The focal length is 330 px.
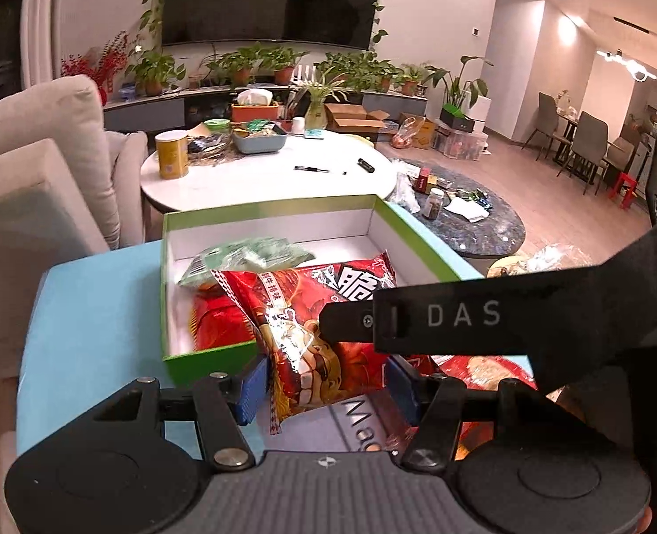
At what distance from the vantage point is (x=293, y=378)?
0.127 metres

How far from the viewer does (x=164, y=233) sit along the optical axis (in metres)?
0.309

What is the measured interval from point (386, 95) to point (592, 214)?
2287 millimetres

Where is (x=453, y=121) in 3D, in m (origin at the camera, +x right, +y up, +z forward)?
(1.002, 1.182, 2.354)

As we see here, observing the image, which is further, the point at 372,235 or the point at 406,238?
the point at 372,235

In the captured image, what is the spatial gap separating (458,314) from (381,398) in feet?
0.695

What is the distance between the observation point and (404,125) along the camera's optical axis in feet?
7.901

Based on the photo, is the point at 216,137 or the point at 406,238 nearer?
the point at 406,238

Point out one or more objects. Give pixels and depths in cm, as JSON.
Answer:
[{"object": "blue table", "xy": [93, 306], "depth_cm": 29.9}, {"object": "green box", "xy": [203, 359], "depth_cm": 20.8}, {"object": "green bag", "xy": [246, 257], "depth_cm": 30.0}]

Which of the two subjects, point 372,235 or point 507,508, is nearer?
point 507,508

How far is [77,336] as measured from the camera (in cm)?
26.5

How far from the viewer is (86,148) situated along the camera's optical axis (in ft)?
1.182

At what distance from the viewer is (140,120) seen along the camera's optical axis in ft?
5.686

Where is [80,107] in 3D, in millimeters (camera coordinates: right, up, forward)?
(-333, 223, 315)

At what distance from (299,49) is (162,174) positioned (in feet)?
6.211

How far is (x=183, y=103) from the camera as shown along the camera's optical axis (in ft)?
5.962

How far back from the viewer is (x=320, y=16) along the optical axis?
6.302ft

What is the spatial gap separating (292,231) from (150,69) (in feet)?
6.528
